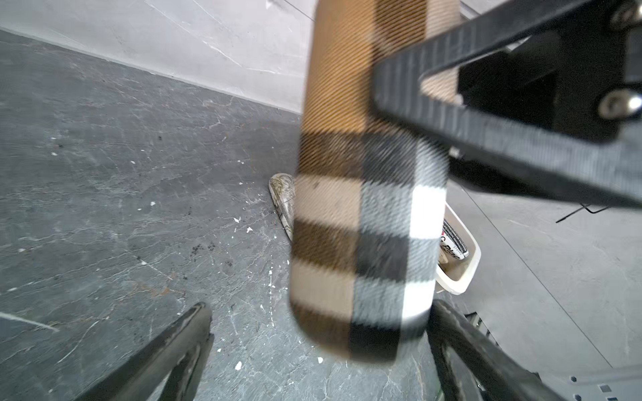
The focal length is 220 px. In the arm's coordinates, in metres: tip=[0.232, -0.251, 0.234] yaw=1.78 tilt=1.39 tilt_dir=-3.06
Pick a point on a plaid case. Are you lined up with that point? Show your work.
Plaid case: at (373, 170)
Where the gripper would land, going straight down: (320, 318)
Gap right in the picture ≈ -0.018 m, ignoring height (the point only appears right of the landing spot because of the viewpoint)
Gap up in the picture ≈ 0.019 m
Picture right, in the arm's axes = (cos(yaw), sin(yaw)) = (cos(1.78), sin(1.78)) = (-0.208, 0.978)
Picture up, in the arm's axes = (-sin(yaw), cos(yaw)) = (-0.978, -0.208)
Move = gap right × picture right + gap up × picture up = -0.018 × (-0.208, 0.978) + 0.019 × (-0.978, -0.208) = (-0.015, -0.022) m
Target = tip + move = (0.232, -0.251) + (-0.015, -0.022) = (0.217, -0.273) m
Length of the move = √((-0.015)² + (-0.022)²) = 0.027 m
Lined up (within 0.02 m)? 0.027 ≥ 0.02, so no
